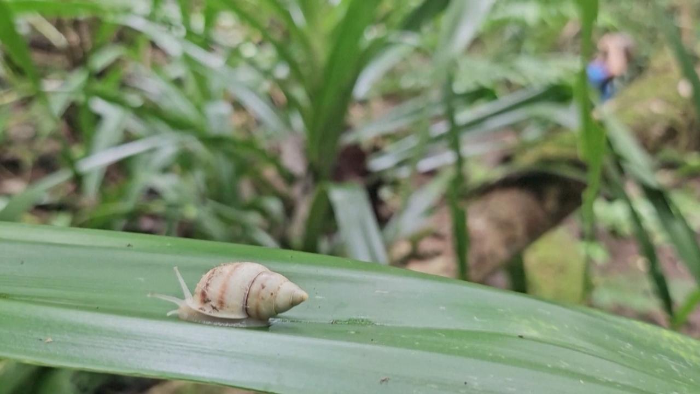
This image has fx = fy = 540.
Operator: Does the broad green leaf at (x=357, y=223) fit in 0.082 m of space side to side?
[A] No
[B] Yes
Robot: B
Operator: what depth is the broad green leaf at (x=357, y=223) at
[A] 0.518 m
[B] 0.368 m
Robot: A
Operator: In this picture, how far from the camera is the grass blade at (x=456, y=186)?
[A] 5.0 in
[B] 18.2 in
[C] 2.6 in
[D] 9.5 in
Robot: B
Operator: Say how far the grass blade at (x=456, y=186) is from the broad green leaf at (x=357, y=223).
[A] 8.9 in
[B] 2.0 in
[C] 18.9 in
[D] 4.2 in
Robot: D
